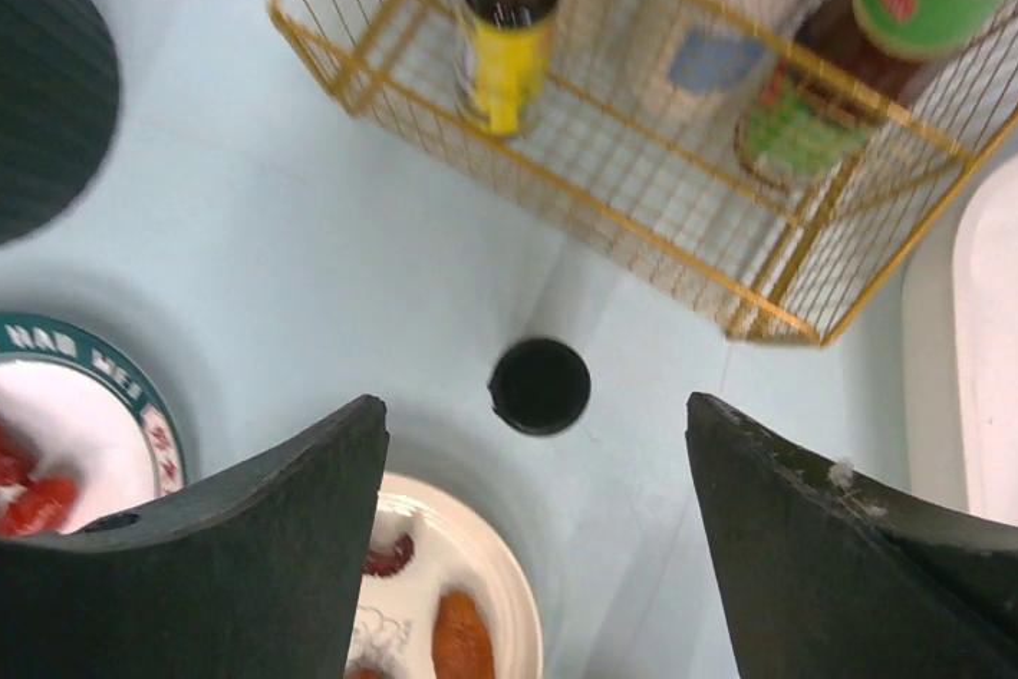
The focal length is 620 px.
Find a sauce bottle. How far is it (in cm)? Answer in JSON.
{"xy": [496, 101], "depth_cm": 27.0}
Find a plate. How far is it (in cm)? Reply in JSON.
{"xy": [73, 398], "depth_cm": 33.9}
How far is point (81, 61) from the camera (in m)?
0.314
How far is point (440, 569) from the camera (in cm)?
34.7
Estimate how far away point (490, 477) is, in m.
0.352
